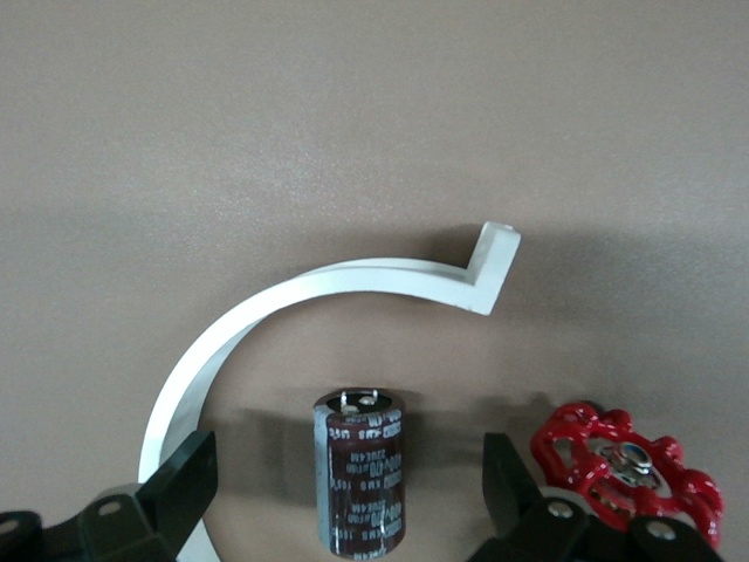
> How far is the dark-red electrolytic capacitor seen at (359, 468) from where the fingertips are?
Looks like 2.8 centimeters.
